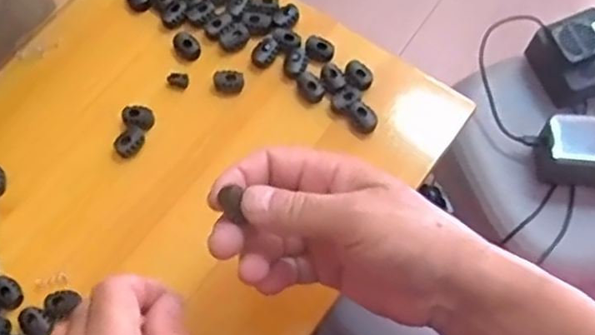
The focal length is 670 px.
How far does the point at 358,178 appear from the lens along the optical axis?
13.66 inches

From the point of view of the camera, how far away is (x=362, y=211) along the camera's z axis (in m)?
0.320

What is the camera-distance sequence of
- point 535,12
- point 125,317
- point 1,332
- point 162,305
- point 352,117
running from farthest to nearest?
point 535,12 → point 352,117 → point 1,332 → point 162,305 → point 125,317

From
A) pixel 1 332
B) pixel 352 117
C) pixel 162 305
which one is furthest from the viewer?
pixel 352 117

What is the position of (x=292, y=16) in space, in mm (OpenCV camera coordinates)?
(-4, -114, 507)

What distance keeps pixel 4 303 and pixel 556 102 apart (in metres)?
0.555

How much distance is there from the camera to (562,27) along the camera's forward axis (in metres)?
0.671

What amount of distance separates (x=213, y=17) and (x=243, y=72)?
5.1cm

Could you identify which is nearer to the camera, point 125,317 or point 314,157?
point 125,317

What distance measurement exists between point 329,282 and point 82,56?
0.261 meters

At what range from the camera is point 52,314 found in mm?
415

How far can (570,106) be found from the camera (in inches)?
27.44

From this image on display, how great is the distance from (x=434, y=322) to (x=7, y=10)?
358mm

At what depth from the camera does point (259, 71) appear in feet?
1.609

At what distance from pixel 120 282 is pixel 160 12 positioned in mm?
261

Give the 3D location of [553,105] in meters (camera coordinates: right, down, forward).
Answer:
(0.266, -0.064, 0.703)

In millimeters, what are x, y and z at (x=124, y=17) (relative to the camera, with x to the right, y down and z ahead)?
(-132, -114, 514)

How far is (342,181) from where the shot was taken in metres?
0.350

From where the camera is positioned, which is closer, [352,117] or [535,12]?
[352,117]

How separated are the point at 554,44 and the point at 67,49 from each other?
1.489 feet

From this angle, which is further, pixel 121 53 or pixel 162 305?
pixel 121 53

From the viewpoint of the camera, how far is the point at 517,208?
65.8 cm

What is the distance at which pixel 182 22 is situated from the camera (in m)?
0.504
